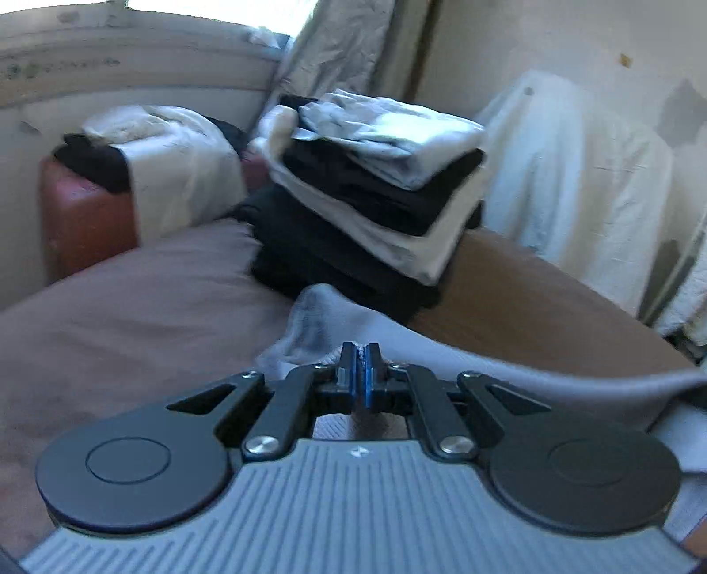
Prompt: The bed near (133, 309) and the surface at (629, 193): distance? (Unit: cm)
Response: The estimated distance from the surface at (629, 193) to the bed near (133, 309) is 124.4 centimeters.

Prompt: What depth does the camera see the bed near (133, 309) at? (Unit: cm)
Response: Looking through the camera, the bed near (133, 309) is about 29.6 centimeters away.

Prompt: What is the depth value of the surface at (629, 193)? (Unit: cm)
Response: The camera sees the surface at (629, 193) at a depth of 76.6 centimeters.

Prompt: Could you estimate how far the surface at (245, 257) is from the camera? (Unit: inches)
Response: In this image, the depth of the surface at (245, 257) is roughly 17.0 inches.

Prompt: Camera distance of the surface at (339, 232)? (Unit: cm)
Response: The camera is separated from the surface at (339, 232) by 35.2 centimeters.

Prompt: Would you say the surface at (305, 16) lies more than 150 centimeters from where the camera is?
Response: no

